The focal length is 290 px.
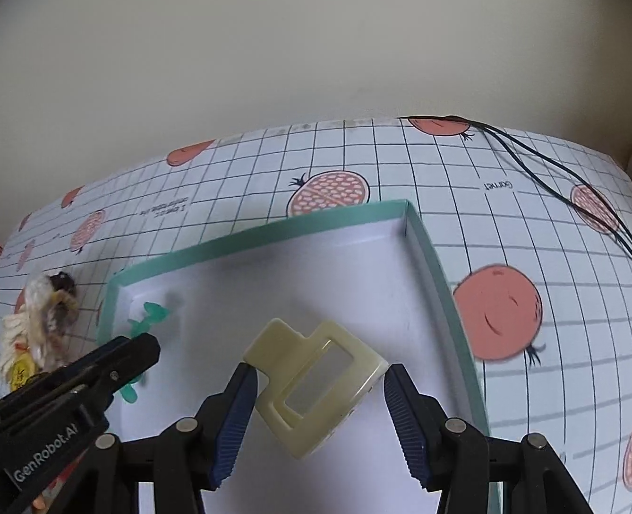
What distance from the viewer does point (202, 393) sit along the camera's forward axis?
15.6 centimetres

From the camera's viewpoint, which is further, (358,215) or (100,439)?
(358,215)

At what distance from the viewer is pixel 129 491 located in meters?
0.047

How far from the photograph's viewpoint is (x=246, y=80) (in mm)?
316

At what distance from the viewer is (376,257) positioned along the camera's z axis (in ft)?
0.612

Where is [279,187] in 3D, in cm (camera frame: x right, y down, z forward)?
(-3.1, -6.0, 24.8)

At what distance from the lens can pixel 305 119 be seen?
0.355 m

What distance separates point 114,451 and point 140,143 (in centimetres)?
47.1

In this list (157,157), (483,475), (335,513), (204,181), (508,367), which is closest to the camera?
(483,475)

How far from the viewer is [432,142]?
0.248m

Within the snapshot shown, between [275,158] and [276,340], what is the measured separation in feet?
0.683

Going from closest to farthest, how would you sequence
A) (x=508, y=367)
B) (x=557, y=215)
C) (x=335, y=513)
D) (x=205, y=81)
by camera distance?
1. (x=335, y=513)
2. (x=508, y=367)
3. (x=557, y=215)
4. (x=205, y=81)

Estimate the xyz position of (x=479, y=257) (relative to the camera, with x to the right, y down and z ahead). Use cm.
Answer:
(11.0, -0.2, 17.5)

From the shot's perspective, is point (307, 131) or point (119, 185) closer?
point (307, 131)

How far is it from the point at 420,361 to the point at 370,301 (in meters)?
0.046

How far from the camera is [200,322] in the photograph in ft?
0.603

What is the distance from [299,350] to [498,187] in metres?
0.211

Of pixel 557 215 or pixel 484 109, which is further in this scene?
pixel 484 109

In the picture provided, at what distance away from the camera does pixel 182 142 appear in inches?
15.19

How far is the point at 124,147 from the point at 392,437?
0.529 m

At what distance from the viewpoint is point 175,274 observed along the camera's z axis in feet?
0.658

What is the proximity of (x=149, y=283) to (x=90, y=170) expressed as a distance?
1.370ft

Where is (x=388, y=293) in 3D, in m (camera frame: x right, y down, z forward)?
(0.044, 0.021, 0.171)
